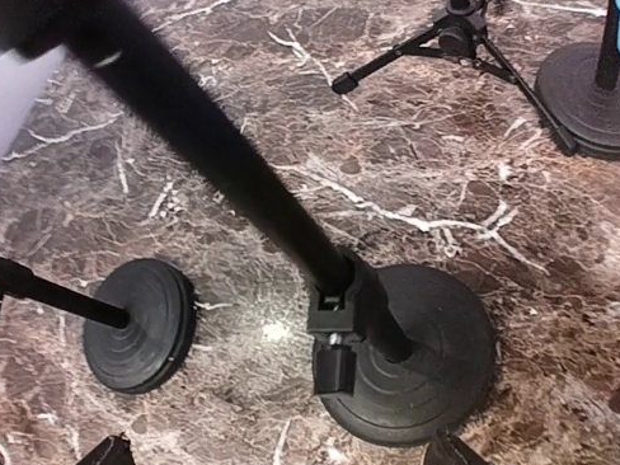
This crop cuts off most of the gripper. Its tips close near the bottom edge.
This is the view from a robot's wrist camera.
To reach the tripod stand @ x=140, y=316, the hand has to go left.
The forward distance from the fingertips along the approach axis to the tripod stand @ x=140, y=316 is 8.0 inches.
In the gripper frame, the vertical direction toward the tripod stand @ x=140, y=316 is down.
